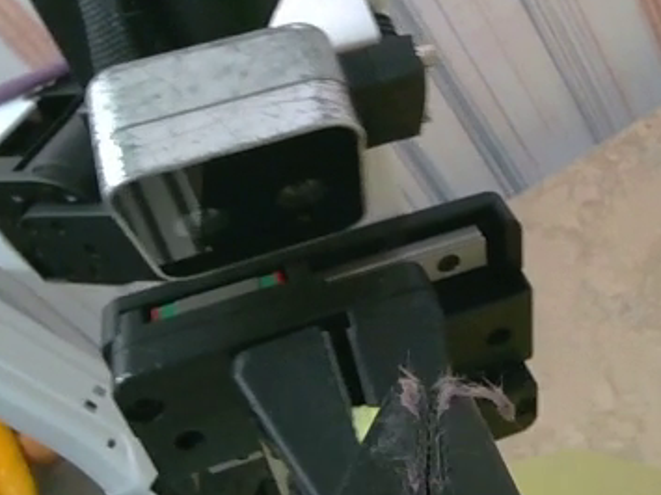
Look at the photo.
The z-distance from the camera to the spot at (172, 129) is thirteen centimetres.
The camera's distance to the spot at (553, 0) comes out to sixty-nine centimetres.
The range from the camera to the spot at (485, 155) is seventy-eight centimetres.
The Euclidean distance from the spot at (172, 129) to the spot at (553, 0) measures sixty-six centimetres.
